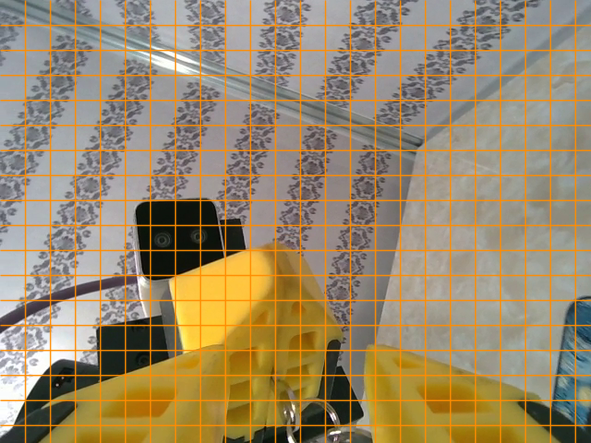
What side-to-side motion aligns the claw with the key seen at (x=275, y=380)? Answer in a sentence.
The side-to-side move that centers the gripper on the key seen at (x=275, y=380) is 7 millimetres to the left.
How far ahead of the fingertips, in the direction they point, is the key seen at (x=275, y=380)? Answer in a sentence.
The key seen at (x=275, y=380) lies ahead of the gripper tips, along the gripper axis, by 12 millimetres.
